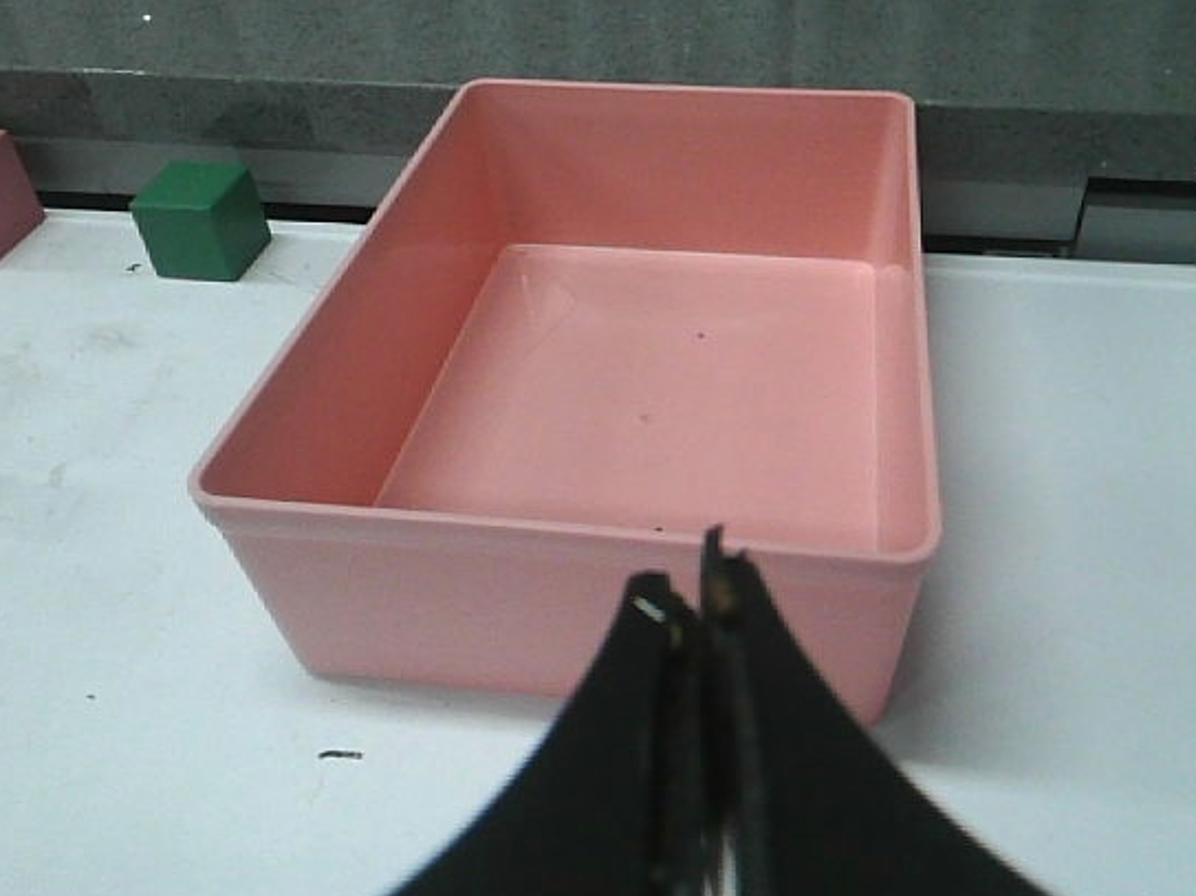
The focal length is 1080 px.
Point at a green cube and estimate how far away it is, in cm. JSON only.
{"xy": [201, 221], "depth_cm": 59.7}
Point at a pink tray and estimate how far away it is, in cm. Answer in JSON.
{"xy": [617, 326], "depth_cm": 57.4}
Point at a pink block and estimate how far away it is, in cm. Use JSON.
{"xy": [14, 216], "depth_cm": 65.6}
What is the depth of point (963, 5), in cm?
66.5
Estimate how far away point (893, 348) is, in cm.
47.4
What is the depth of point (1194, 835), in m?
0.358
